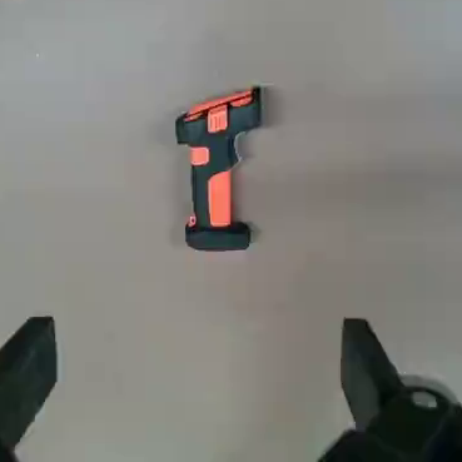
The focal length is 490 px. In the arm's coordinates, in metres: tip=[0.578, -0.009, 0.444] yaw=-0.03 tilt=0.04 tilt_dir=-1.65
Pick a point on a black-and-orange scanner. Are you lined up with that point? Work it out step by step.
Black-and-orange scanner: pixel (219, 167)
Spot straight below the gripper: (226, 154)
Offset right in the picture: about -0.009 m
Offset up in the picture: about -0.015 m
Picture right, in the arm's axes = (cos(yaw), sin(yaw)) = (cos(-0.03), sin(-0.03)) = (1.000, -0.030)
Picture up, in the arm's axes = (-sin(yaw), cos(yaw)) = (0.030, 1.000)
Move = offset right * picture right + offset up * picture up = -0.009 * (1.000, -0.030) + (-0.015) * (0.030, 1.000) = (-0.009, -0.015) m
Target = tip + move = (0.578, -0.009) + (-0.009, -0.015) = (0.569, -0.024) m
Distance to move = sqrt((-0.009)^2 + (-0.015)^2) = 0.017 m
Lined up (within 0.02 m)? 0.017 < 0.02, so yes
